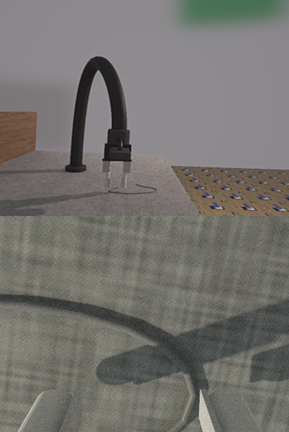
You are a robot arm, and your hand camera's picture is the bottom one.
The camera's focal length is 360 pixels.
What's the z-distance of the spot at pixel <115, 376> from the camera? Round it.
13 cm
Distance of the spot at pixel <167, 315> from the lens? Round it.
13 cm
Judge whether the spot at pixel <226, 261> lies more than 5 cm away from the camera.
yes
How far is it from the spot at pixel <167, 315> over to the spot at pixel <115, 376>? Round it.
3 cm
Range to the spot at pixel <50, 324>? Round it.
13 cm
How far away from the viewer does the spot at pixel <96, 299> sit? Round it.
12 cm
